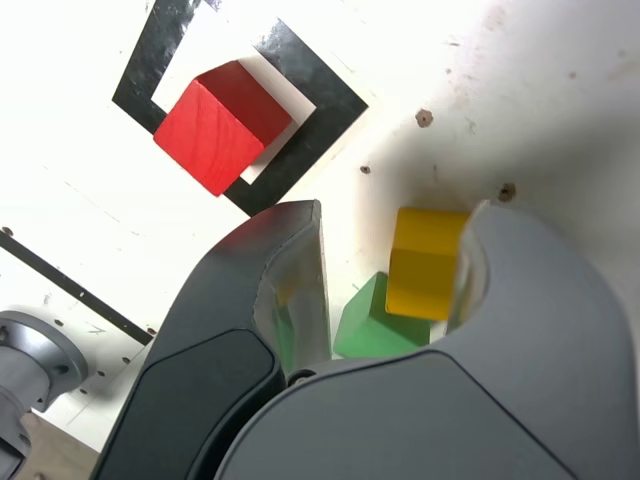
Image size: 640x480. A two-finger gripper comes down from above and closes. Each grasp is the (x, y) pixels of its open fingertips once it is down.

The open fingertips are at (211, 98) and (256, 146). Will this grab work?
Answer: No

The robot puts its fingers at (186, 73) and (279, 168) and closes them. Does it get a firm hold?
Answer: Yes

